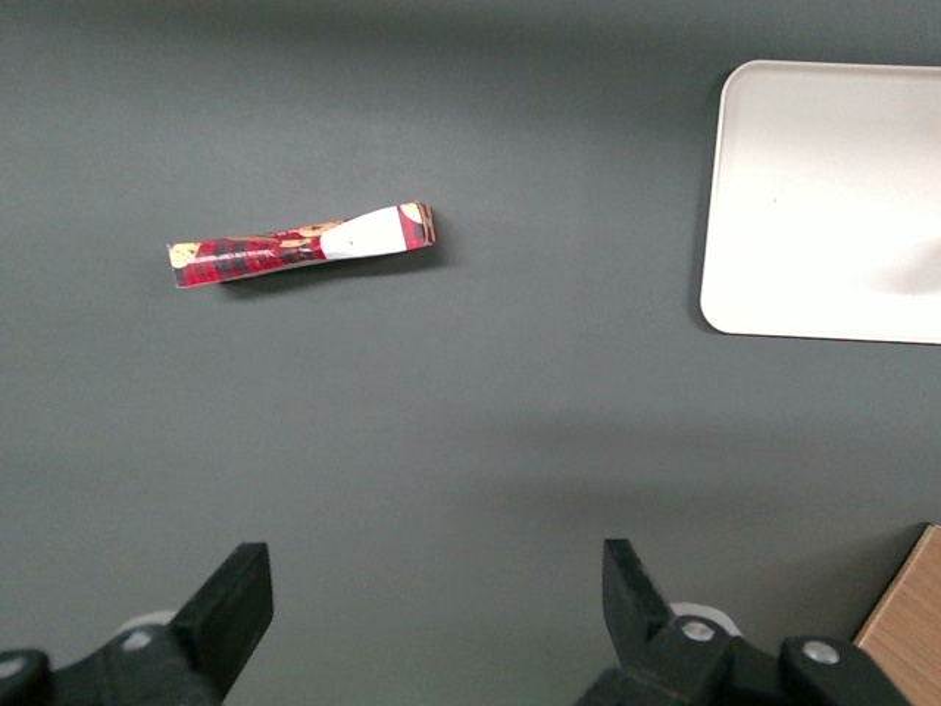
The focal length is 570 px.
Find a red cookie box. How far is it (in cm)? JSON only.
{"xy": [302, 244], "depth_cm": 53.5}
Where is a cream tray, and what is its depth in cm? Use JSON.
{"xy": [824, 206], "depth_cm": 57.3}
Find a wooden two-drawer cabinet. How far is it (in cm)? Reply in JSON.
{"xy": [906, 617], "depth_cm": 60.5}
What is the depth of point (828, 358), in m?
0.595
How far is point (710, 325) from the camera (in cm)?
59.1
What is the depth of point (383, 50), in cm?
56.3
